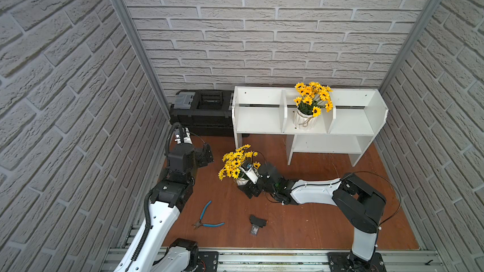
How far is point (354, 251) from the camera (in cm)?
64.8
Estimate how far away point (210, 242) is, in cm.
80.9
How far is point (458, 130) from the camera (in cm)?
69.2
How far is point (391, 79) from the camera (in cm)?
102.4
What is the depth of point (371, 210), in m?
0.499
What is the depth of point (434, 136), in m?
0.786
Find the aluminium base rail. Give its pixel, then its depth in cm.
(255, 263), 76.8 cm
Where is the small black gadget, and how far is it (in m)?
(256, 224), 0.835 m
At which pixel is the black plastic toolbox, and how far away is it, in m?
(198, 112), 1.016 m
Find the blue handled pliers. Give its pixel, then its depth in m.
(199, 224), 0.840 m
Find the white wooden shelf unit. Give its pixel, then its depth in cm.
(355, 115), 90.2 cm
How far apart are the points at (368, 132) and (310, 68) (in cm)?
42.5
